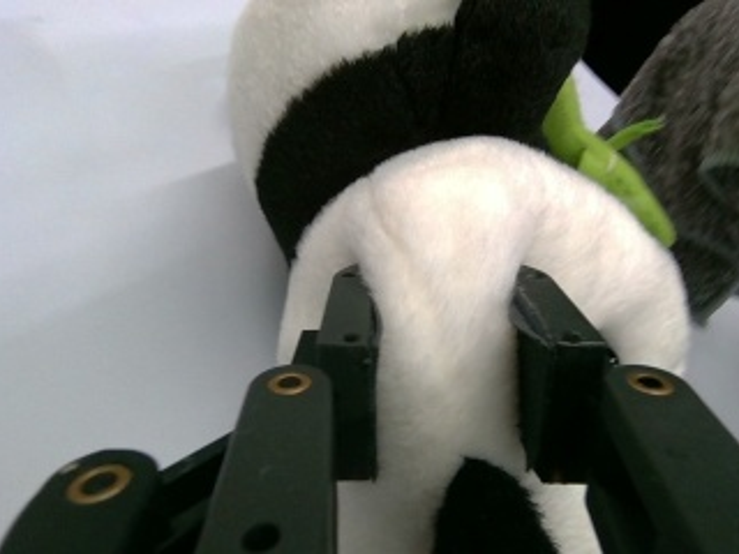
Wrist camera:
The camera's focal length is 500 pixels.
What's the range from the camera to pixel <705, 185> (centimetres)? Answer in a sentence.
Pixel <705, 185> is at a depth of 18.9 cm.
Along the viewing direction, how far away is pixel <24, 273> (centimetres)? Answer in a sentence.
Pixel <24, 273> lies at roughly 16.8 cm from the camera.
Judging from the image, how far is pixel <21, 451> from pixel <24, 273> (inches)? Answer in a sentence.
The distance separating pixel <21, 451> and pixel <24, 273> is roughly 2.3 in.
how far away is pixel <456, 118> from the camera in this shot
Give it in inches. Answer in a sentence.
From the viewpoint of this photo, pixel <456, 118> is 5.2 in away.
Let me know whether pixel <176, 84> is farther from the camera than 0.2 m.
yep
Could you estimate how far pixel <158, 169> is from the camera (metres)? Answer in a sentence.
Looking through the camera, pixel <158, 169> is about 0.211 m away.
